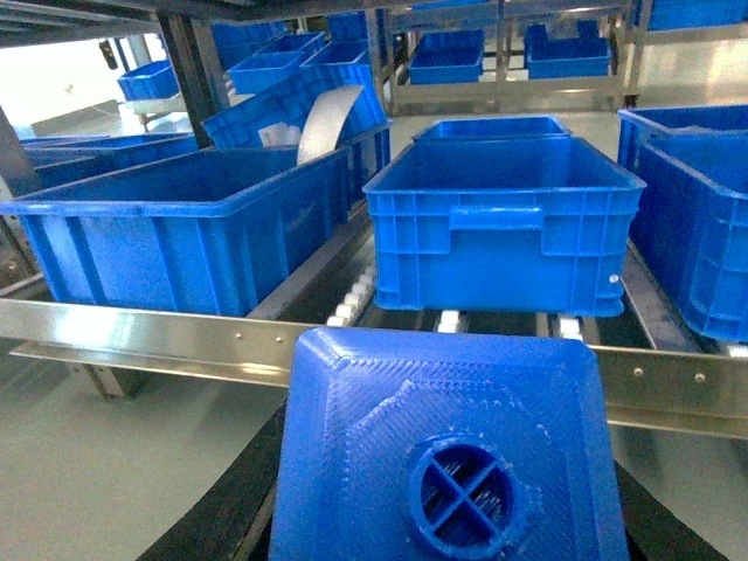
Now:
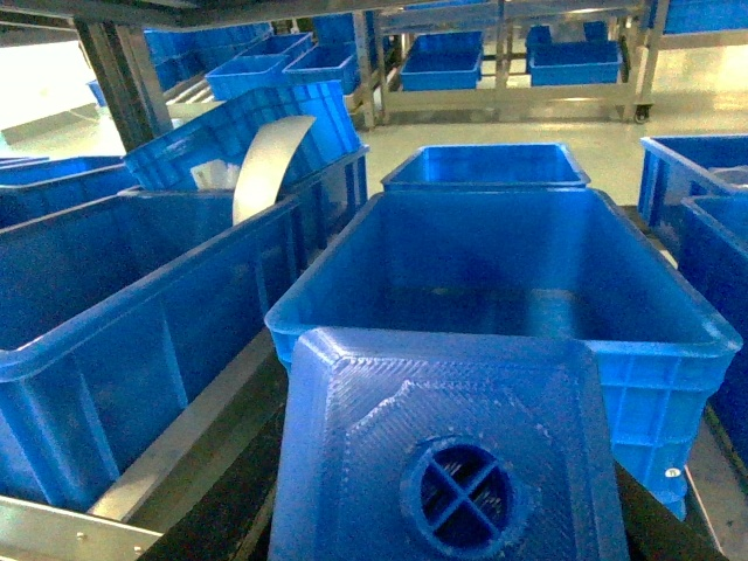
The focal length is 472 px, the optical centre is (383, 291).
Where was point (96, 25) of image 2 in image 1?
[175, 18]
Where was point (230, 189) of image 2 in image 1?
[293, 144]
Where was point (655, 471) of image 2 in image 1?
[602, 276]
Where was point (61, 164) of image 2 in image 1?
[123, 140]
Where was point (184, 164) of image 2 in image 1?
[253, 126]
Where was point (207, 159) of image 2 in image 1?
[273, 122]
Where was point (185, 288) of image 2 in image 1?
[288, 192]
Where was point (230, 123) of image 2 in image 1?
[294, 92]
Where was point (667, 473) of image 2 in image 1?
[611, 279]
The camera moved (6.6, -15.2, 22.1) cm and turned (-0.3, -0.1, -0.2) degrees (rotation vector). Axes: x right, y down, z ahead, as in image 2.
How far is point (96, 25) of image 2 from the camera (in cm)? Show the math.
Match in image 1: (175, 18)
Lens distortion: small
Without the rotation = (175, 18) rotated by (0.3, 0.1, 0.2) degrees = (176, 14)
Parallax in x = 176 - 96 = 80 px
Pixels from centre = 176 - 383 = -207 px
Depth = (focal length * move right - pixels from centre * move ahead) / parallax = (472 * 6.6 - (-207) * 22.1) / 80 = (3115.2 - (-4574.7)) / 80 = 7689.9 / 80 = 96.1 cm
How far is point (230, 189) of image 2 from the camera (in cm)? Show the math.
Match in image 1: (293, 144)
Lens distortion: small
Without the rotation = (293, 144) rotated by (0.3, 0.1, 0.2) degrees = (294, 141)
Parallax in x = 294 - 230 = 64 px
Pixels from centre = 294 - 383 = -89 px
Depth = (focal length * move right - pixels from centre * move ahead) / parallax = (472 * 6.6 - (-89) * 22.1) / 64 = (3115.2 - (-1966.9)) / 64 = 5082.1 / 64 = 79.4 cm
